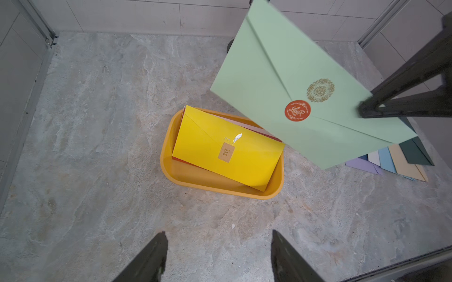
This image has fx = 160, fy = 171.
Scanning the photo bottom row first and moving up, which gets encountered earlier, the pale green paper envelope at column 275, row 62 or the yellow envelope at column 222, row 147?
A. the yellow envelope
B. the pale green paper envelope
A
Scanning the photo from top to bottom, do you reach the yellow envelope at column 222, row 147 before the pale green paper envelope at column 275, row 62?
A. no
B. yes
A
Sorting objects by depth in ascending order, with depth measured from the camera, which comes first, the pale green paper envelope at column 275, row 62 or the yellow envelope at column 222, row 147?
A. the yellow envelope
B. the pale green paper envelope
B
